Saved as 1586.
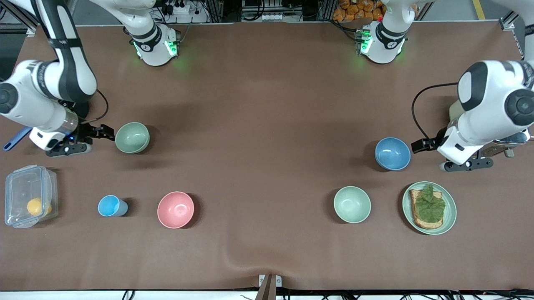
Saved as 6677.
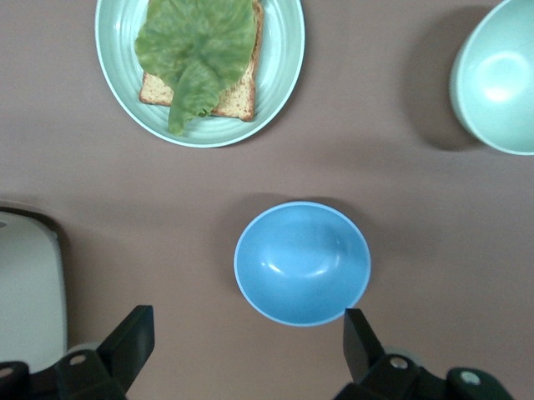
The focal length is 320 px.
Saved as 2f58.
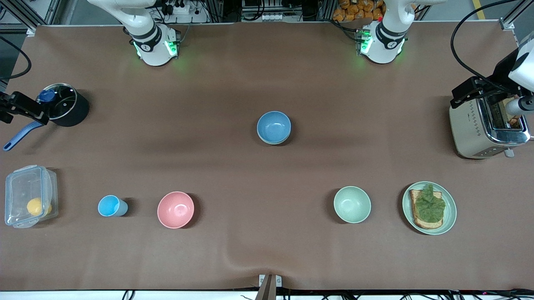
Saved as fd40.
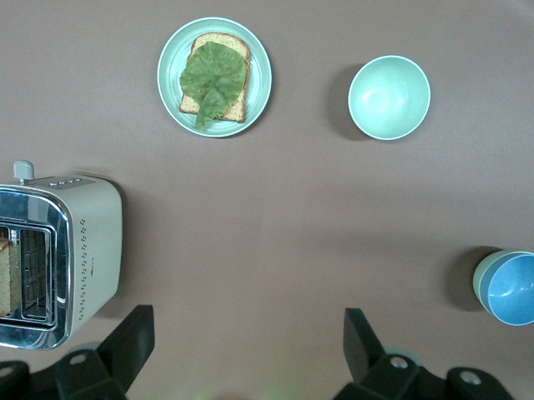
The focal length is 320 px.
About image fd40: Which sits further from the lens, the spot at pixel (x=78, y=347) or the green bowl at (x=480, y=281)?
spot at pixel (x=78, y=347)

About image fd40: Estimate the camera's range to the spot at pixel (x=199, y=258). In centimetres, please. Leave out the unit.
64.3

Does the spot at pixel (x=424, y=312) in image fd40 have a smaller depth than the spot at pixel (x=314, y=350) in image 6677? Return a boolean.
false

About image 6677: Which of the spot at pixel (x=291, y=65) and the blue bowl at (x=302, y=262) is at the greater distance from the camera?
blue bowl at (x=302, y=262)

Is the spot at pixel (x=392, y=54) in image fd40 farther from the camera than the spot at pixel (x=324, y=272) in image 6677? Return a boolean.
true

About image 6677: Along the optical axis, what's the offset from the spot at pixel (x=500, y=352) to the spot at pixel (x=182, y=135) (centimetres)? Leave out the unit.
-5.1

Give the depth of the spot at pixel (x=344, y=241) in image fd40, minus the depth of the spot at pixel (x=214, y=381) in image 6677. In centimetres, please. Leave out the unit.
20.2

